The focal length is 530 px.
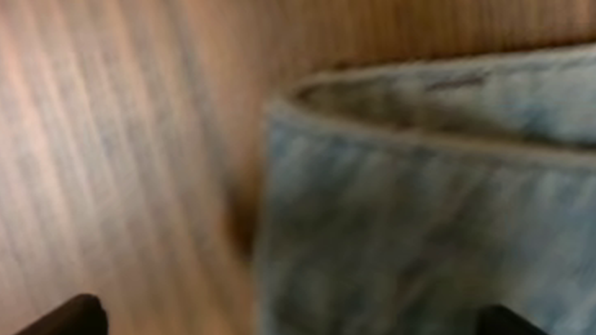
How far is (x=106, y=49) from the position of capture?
11.3 centimetres

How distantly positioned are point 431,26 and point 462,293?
59mm

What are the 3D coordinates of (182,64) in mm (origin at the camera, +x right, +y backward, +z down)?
(-25, -113, -22)

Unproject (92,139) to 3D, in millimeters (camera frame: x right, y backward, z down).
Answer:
(-47, -119, -6)

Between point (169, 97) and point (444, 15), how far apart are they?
6.0 centimetres

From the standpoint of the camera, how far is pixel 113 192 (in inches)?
4.82

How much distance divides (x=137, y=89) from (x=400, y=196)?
2.44 inches

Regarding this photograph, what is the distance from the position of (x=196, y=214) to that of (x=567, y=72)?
8.5cm

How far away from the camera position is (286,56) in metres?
0.11

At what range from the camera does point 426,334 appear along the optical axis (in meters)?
0.12

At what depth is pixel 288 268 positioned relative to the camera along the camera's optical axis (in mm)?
124

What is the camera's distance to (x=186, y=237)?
12.4 cm

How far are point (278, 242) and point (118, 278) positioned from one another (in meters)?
0.04

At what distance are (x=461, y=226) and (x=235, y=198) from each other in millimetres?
50

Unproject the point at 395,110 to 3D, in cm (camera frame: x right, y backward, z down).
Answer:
(2.1, -11.2, -1.2)

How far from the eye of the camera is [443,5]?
0.10 meters

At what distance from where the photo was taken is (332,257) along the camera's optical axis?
0.12 metres

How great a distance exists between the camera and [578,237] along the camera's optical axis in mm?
116
